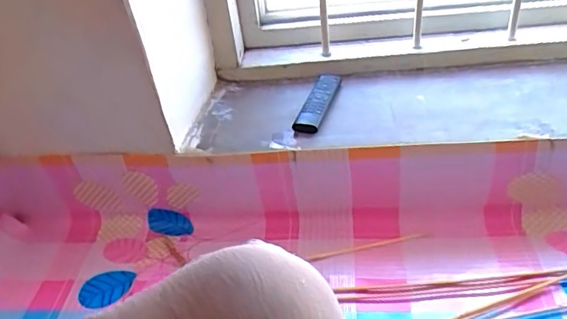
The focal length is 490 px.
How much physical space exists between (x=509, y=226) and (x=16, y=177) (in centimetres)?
85.0

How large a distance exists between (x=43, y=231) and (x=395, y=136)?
63.1 cm

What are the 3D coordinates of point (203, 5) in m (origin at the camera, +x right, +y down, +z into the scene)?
(-0.148, -0.285, 0.911)

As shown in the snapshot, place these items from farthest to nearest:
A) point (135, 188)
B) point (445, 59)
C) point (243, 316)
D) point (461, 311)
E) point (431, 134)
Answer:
1. point (445, 59)
2. point (135, 188)
3. point (431, 134)
4. point (461, 311)
5. point (243, 316)

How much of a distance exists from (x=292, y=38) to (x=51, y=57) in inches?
18.84

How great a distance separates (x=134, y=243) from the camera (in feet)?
2.885

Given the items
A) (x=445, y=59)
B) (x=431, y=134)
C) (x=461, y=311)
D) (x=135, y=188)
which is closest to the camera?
(x=461, y=311)

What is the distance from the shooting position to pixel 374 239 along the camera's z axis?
81.2cm

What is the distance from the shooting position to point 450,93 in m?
0.833

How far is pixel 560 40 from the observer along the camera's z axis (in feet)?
2.894

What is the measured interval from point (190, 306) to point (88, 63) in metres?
0.606

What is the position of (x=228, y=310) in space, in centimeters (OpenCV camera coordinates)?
(-2.9, 7.8, 25.5)

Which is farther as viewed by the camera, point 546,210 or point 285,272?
point 546,210

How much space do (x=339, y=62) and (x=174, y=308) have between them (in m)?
0.791

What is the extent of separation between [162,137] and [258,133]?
0.518 ft

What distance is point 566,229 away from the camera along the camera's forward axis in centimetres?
79.8

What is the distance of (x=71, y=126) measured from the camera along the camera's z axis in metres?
0.830

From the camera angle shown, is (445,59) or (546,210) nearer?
(546,210)

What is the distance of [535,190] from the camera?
0.763 meters

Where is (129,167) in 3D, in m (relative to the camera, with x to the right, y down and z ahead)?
(-0.255, 0.013, 0.815)

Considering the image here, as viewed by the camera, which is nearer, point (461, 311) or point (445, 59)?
point (461, 311)

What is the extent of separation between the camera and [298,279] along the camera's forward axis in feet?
0.881

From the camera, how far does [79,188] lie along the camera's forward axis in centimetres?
86.6
